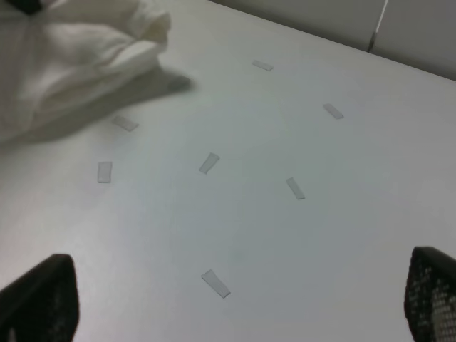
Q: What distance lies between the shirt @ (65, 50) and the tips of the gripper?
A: ~372 mm.
